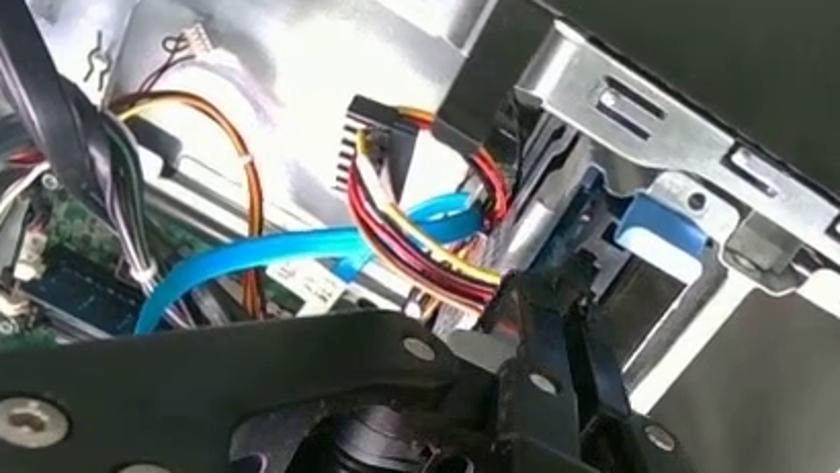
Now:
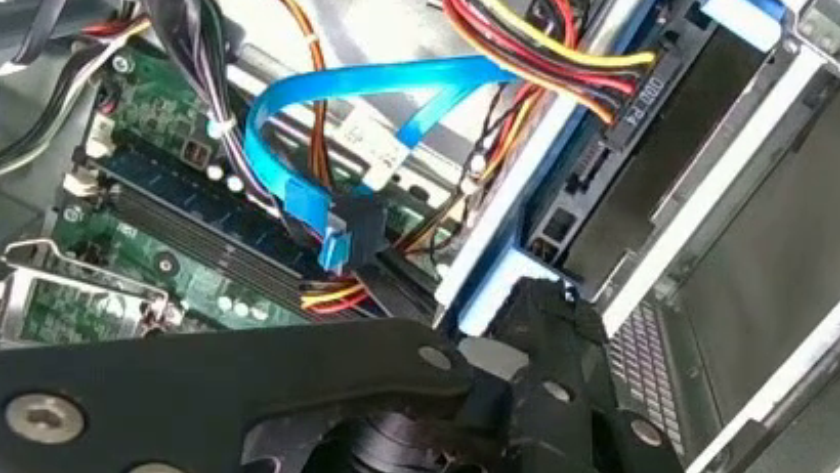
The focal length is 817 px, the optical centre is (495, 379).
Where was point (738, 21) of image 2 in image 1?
[652, 255]
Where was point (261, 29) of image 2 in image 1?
[198, 143]
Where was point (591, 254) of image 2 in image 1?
hidden
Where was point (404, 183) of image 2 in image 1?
[351, 297]
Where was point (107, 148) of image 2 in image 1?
[36, 270]
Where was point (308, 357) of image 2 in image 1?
on the gripper
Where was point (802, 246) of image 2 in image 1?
[757, 397]
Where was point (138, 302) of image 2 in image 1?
hidden
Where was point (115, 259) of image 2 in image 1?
hidden
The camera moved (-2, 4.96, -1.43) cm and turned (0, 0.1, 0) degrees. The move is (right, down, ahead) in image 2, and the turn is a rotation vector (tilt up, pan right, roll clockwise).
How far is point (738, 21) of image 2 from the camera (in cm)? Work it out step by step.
In image 1: (652, 255)
Lens distortion: small
With the camera's turn undone = (652, 255) rotated by (0, -0.1, 0) degrees = (651, 255)
Shift in y = 255 - 21 = 234 px
Pixels from centre = 255 - 379 = -124 px
Depth = (focal length * move down - pixels from centre * move ahead) / shift = (817 * 4.96 - (-124) * (-1.43)) / 234 = (4052.32 - 177.32) / 234 = 3875 / 234 = 16.6 cm
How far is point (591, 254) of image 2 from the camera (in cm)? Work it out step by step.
In image 1: hidden, so can't triangulate
Depth by eye ~ 19.9 cm
